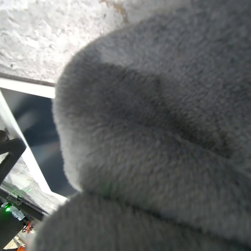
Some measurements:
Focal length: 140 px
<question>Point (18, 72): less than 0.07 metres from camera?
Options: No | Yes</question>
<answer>No</answer>
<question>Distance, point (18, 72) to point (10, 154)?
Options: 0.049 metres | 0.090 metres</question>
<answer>0.090 metres</answer>
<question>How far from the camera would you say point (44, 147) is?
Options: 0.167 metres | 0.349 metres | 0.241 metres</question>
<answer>0.167 metres</answer>
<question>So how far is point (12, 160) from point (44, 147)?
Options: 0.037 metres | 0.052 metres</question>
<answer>0.037 metres</answer>
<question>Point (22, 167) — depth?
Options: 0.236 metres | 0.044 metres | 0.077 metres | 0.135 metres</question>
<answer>0.236 metres</answer>
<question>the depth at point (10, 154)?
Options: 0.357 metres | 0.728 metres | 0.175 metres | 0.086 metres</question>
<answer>0.175 metres</answer>
